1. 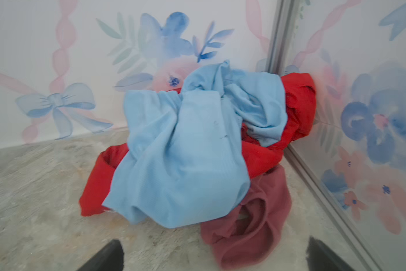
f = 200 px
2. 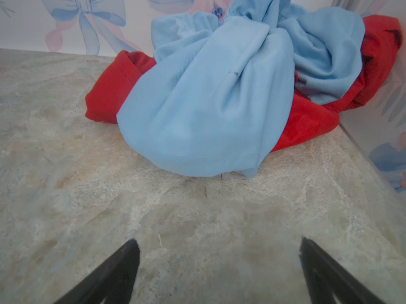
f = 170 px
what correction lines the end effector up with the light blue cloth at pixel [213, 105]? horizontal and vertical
Needs 0.2 inches to the left and 2.1 inches up to point at the light blue cloth at pixel [213, 105].
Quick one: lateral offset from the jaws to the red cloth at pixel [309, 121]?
4.5 inches to the right to line up with the red cloth at pixel [309, 121].
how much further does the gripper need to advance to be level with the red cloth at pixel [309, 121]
Looks like 5.9 inches.
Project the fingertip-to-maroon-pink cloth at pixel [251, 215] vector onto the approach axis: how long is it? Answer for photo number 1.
6.2 inches from the fingertips.
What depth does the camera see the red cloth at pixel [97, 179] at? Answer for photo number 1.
11.7 inches or so.
